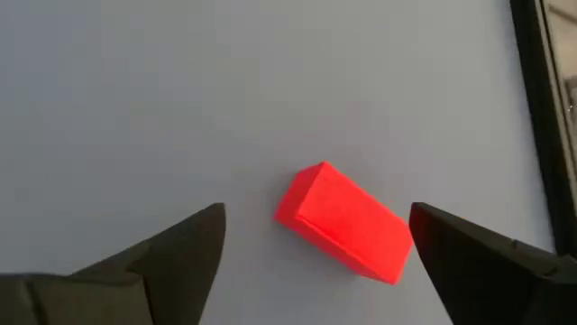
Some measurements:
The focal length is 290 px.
From the camera, how far is the point at <322, 228>?
Answer:
~0.13 m
Could you check which is nearer to the camera, the point at <367, 275> or the point at <515, 89>?
Answer:
the point at <367, 275>
I want the one farther from the camera, the point at <307, 73> or the point at <361, 264>.
Answer:
the point at <307, 73>
